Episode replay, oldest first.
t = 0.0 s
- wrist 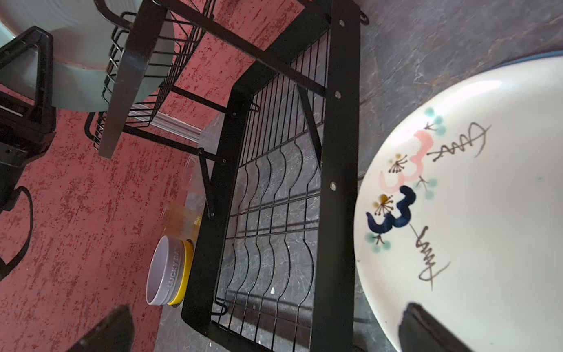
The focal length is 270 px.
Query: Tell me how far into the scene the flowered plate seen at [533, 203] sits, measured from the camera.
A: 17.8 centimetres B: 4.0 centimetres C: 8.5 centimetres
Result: A
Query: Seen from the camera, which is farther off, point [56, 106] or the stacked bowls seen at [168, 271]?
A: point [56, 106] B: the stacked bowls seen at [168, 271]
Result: B
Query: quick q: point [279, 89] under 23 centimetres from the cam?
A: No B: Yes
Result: A
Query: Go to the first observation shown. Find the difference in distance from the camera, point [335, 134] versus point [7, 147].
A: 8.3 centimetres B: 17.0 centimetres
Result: A
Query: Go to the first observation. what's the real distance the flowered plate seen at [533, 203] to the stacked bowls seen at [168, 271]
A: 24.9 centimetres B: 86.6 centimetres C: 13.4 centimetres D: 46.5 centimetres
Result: D
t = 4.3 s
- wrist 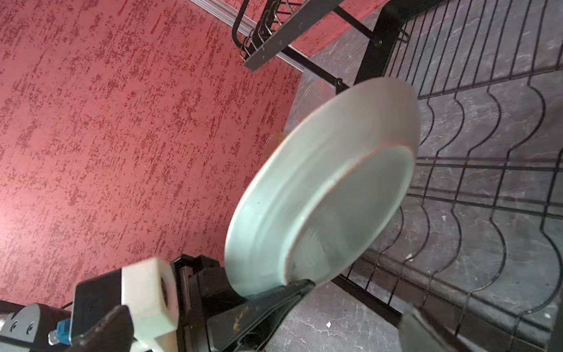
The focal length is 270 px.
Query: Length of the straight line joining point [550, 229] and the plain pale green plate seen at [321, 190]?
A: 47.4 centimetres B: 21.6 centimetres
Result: B
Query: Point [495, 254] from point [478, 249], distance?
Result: 1.5 centimetres.
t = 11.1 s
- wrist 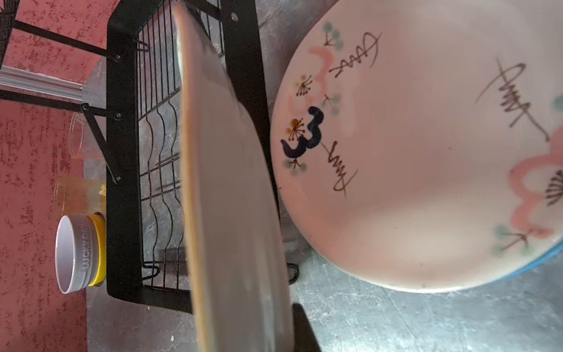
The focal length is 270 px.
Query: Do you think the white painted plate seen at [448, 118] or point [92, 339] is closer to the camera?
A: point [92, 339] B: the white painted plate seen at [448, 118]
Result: B
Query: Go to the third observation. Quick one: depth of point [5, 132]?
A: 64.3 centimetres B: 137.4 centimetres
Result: A
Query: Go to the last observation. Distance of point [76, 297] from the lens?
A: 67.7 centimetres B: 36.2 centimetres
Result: A
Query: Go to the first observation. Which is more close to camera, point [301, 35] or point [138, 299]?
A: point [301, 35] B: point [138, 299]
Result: A
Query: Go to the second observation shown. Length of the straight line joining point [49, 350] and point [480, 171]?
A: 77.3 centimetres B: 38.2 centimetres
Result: B
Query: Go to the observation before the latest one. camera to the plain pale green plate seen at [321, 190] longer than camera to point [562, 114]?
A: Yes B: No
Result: B
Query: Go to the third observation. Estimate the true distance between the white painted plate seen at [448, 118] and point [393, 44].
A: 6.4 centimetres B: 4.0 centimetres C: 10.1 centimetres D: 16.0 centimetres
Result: A
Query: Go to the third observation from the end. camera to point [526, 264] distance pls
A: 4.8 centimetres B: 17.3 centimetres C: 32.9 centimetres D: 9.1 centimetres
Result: B
